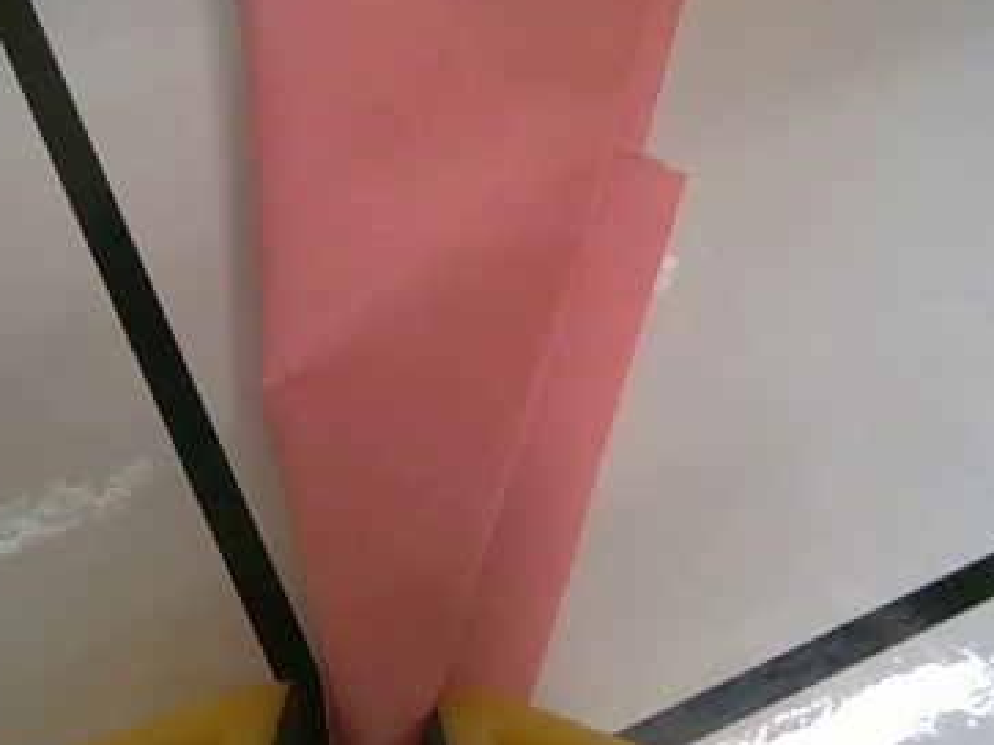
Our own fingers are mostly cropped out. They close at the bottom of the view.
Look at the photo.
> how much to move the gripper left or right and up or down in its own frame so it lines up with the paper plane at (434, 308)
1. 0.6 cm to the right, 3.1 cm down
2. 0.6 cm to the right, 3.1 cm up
2.
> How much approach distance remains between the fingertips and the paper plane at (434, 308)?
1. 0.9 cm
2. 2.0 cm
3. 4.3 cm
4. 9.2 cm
2.
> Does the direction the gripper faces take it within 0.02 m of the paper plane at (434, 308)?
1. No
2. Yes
1.
